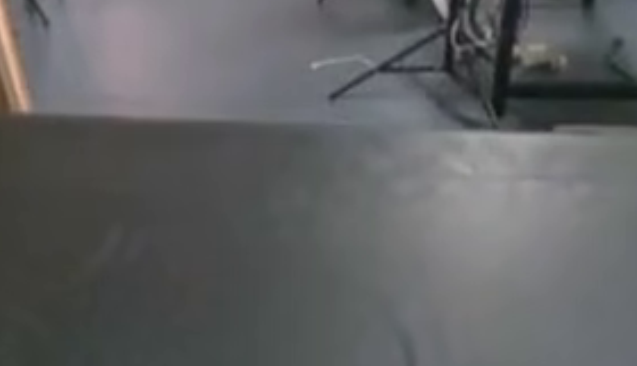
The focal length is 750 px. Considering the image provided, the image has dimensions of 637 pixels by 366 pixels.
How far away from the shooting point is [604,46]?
280.7 centimetres

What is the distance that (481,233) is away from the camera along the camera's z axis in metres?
0.47

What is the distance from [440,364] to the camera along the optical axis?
372mm

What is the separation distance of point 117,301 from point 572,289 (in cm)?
24.8

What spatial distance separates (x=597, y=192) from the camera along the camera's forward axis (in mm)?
505

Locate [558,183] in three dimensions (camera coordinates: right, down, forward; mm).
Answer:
(153, 1, 514)

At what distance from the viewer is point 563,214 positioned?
48.3 centimetres

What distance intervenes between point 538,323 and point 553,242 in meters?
0.07

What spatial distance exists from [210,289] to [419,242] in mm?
129

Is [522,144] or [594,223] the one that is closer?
[594,223]

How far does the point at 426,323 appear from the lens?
398 millimetres

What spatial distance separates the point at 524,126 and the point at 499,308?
192.3 centimetres

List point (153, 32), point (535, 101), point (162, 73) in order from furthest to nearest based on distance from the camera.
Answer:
point (153, 32)
point (162, 73)
point (535, 101)

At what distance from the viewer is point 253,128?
58.5cm

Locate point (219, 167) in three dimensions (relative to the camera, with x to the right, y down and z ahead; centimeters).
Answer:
(-7.2, -1.1, 53.4)

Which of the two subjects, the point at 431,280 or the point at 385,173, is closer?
the point at 431,280

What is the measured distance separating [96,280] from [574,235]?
282 mm

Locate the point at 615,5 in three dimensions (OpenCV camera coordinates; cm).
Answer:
(114.4, -68.7, 316.0)

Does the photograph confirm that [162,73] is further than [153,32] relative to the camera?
No

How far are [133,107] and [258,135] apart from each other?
2.03m

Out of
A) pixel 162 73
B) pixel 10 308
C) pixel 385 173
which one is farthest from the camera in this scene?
pixel 162 73

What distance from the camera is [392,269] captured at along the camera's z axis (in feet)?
1.43

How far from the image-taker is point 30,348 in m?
0.38
